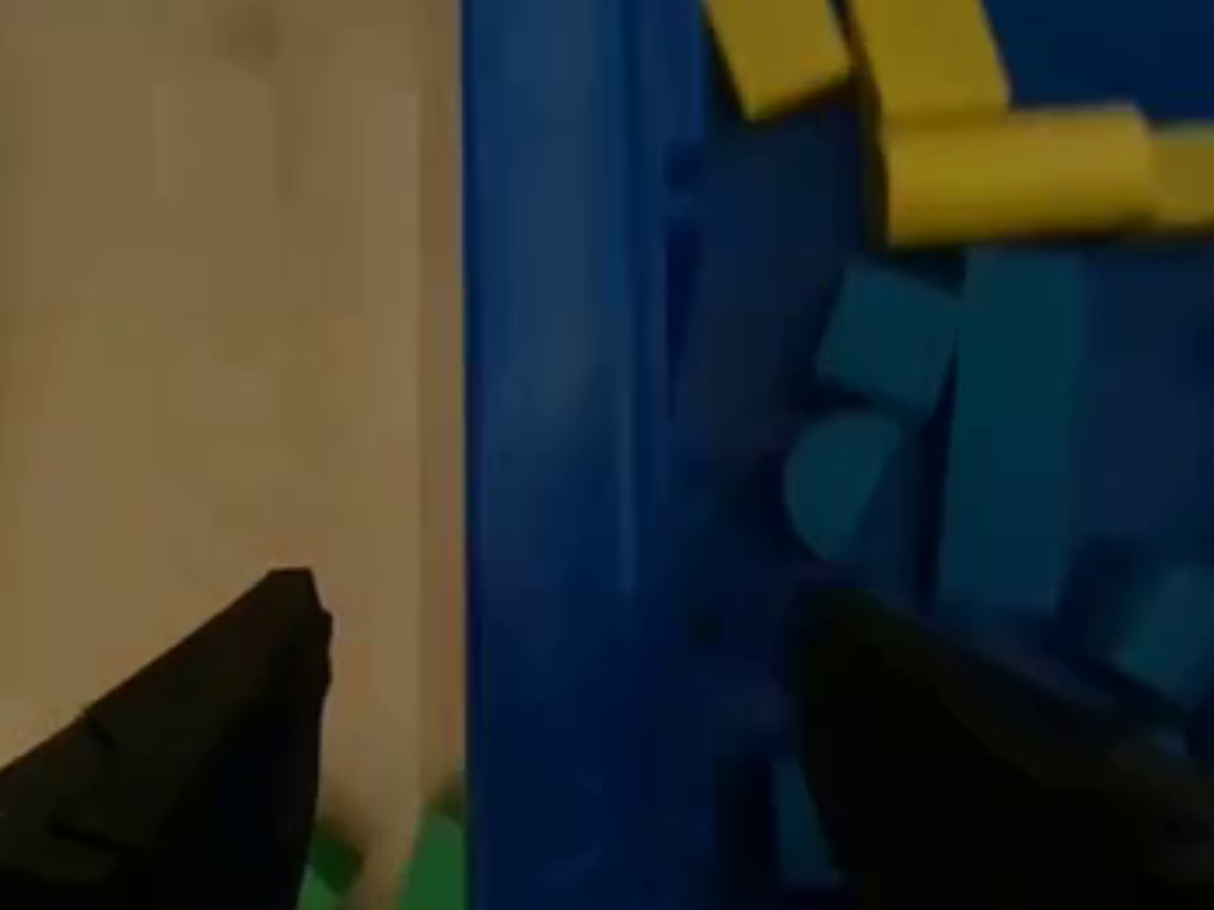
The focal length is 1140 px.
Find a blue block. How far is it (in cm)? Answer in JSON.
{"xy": [1019, 348], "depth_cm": 27.7}
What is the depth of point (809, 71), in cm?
28.8
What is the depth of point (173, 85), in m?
0.34
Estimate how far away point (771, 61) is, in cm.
29.0
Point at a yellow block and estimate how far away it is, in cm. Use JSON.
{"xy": [771, 15], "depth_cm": 29.1}
